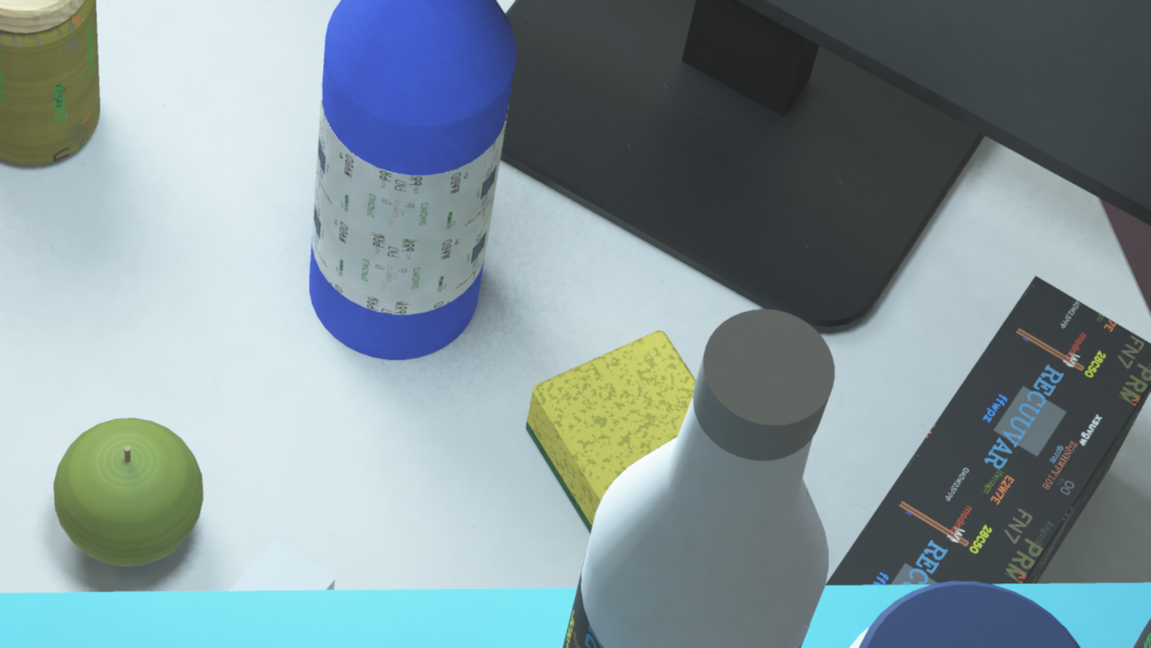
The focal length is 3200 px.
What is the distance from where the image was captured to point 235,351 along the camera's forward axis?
4.594 feet

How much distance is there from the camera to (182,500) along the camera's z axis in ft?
4.300

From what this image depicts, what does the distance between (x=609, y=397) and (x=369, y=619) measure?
17.58 inches

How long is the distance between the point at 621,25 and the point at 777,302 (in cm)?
16.2

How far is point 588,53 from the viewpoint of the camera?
1489 mm

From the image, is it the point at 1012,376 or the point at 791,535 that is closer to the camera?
the point at 791,535

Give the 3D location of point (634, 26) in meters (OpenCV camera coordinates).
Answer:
(0.028, -0.139, 1.499)

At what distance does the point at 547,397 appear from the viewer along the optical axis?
1363 millimetres

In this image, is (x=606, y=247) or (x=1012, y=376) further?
(x=606, y=247)

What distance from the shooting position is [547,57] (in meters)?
1.485

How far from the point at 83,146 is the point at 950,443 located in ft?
1.390

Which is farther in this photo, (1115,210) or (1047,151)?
(1115,210)

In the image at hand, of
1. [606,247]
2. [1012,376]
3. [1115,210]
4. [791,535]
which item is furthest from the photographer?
[1115,210]

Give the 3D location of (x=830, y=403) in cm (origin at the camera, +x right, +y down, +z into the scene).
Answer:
(11.3, 3.5, 141.9)

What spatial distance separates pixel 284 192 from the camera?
144.4 centimetres

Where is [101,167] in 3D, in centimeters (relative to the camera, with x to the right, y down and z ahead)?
(-21.4, -7.1, 144.1)

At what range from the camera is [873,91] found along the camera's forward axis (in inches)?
58.85

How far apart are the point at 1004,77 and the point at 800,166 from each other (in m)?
0.140

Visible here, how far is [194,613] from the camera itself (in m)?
0.925

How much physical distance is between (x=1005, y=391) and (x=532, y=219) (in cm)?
25.4

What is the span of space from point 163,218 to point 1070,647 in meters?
0.687

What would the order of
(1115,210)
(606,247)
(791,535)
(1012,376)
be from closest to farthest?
(791,535) < (1012,376) < (606,247) < (1115,210)

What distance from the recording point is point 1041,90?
135.1cm
